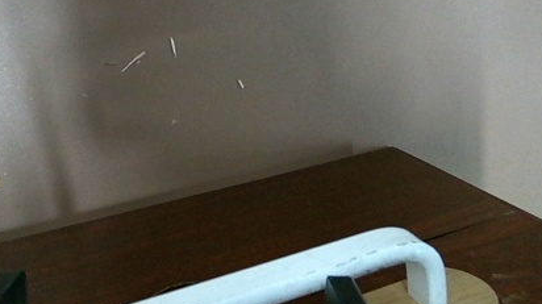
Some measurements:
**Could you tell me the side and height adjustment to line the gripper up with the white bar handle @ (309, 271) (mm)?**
43 mm to the right, then 7 mm up

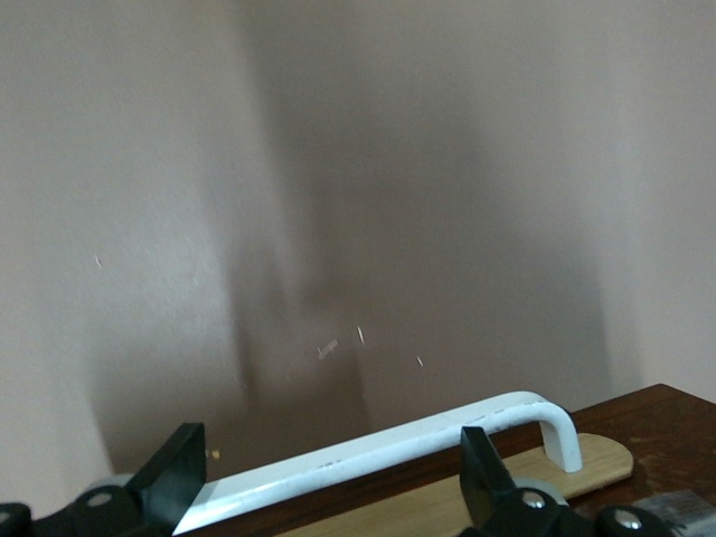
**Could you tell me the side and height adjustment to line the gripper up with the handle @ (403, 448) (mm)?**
26 mm to the right, then 1 mm down

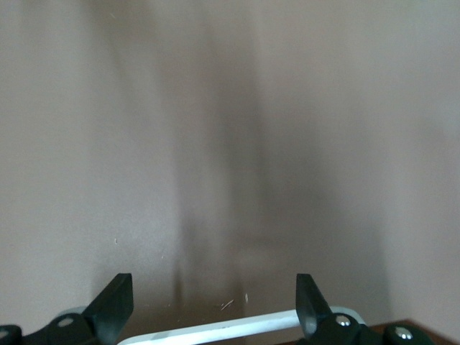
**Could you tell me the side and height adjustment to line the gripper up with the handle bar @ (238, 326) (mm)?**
15 mm to the right, then 52 mm down

